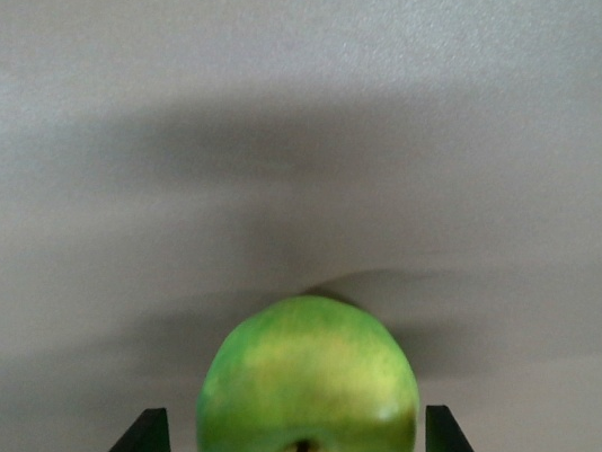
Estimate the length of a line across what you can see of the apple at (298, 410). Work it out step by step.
Real span ≈ 7.7 cm
Endpoints: (196, 410), (417, 410)
Span in the image = 417 - 196 = 221 px
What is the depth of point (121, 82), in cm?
16.0
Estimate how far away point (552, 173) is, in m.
0.164
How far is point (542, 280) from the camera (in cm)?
18.0
